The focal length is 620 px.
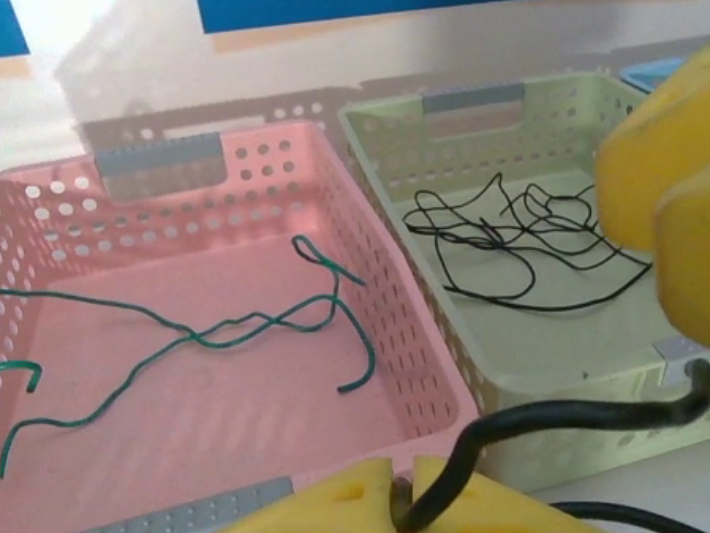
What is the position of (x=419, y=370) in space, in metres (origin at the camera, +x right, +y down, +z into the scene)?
(0.027, 0.043, 0.257)

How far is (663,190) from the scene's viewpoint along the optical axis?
0.08 m

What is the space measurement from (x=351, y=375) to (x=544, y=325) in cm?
11.5

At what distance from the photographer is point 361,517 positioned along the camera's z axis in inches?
2.89

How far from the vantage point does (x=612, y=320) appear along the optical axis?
13.78 inches

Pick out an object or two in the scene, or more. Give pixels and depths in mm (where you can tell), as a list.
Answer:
- green cable [228,331]
- green basket [568,97]: 464 mm
- pink basket [410,310]: 260 mm

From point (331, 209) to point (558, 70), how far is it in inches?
10.44

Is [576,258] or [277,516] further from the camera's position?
[576,258]

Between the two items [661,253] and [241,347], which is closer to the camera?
[661,253]

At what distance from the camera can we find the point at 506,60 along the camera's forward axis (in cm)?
51.6

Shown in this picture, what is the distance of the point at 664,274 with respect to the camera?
5.9cm

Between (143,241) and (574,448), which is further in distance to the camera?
(143,241)

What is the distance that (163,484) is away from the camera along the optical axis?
291 mm

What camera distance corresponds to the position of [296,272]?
41.7 centimetres

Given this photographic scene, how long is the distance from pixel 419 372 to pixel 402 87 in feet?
1.06

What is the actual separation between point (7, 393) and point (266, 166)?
8.05 inches

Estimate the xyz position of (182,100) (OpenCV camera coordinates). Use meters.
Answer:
(-0.134, -0.130, 0.494)

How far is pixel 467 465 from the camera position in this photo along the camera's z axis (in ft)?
0.24
